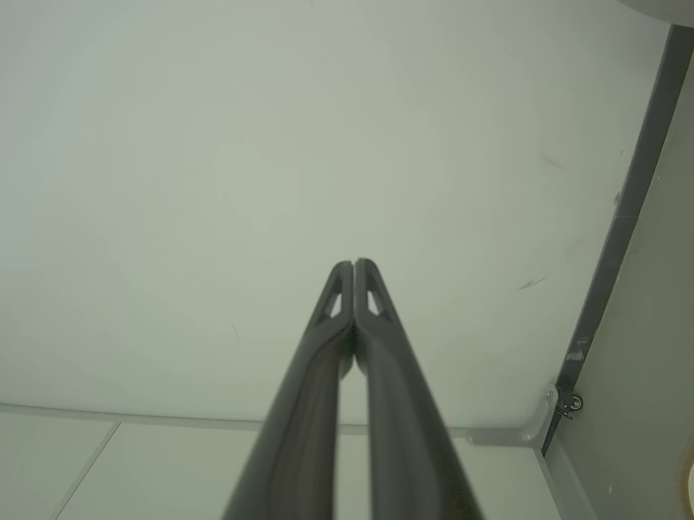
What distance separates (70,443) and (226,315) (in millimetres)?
607

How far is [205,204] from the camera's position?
71.6 cm

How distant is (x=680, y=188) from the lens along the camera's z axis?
0.595 meters

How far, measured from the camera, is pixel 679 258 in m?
0.601

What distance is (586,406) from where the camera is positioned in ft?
2.849

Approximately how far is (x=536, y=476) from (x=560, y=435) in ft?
0.479

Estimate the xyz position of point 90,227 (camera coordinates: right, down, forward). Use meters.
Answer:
(-0.554, -0.070, 0.744)

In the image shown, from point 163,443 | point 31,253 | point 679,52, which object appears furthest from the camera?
point 163,443

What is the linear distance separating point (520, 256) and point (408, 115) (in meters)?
0.381

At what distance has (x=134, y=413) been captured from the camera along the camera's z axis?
104.0 centimetres

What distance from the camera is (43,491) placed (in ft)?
2.675

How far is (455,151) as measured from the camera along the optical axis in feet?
2.159

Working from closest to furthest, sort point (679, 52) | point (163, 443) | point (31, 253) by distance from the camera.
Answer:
point (679, 52)
point (31, 253)
point (163, 443)

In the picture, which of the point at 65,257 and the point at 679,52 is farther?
the point at 65,257

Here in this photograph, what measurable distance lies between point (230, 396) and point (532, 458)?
2.721 feet

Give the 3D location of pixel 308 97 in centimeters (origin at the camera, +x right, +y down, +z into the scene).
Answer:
(-6.7, -28.4, 61.9)

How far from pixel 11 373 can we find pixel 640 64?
5.452 feet

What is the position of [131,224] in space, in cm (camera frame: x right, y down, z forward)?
(-45.7, -7.5, 74.0)

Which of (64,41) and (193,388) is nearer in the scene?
(64,41)

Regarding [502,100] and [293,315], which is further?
[293,315]

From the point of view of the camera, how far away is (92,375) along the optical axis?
3.181ft

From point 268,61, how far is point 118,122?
1.003 ft

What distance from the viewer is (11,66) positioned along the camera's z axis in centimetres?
58.8
